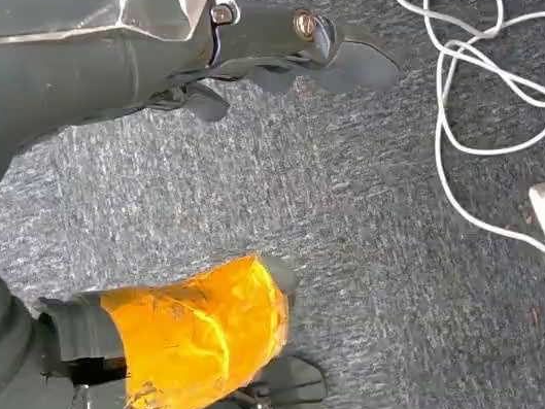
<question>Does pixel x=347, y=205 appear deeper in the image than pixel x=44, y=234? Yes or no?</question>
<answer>No.</answer>
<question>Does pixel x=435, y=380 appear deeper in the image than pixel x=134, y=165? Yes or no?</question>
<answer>No.</answer>
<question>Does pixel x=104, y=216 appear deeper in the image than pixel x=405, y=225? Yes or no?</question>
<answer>Yes.</answer>
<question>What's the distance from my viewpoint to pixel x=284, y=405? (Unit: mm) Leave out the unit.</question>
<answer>635</answer>
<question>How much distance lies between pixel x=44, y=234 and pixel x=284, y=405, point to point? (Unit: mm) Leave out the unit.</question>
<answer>508</answer>
